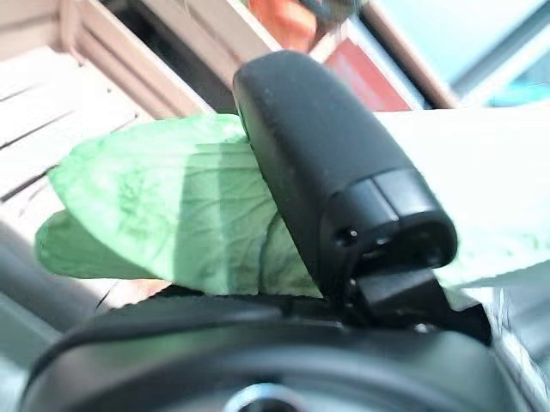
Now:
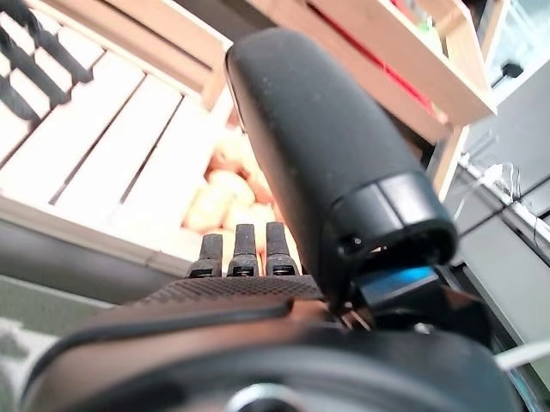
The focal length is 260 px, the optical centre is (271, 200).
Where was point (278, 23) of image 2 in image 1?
hidden
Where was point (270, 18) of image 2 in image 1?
hidden
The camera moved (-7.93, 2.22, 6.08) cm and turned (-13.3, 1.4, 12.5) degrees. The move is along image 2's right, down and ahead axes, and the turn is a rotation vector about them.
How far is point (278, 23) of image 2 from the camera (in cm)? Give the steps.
Same point in image 1: hidden, so can't triangulate
Depth ≈ 42.3 cm
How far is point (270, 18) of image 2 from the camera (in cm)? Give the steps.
Same point in image 1: hidden, so can't triangulate
Depth ≈ 41.9 cm
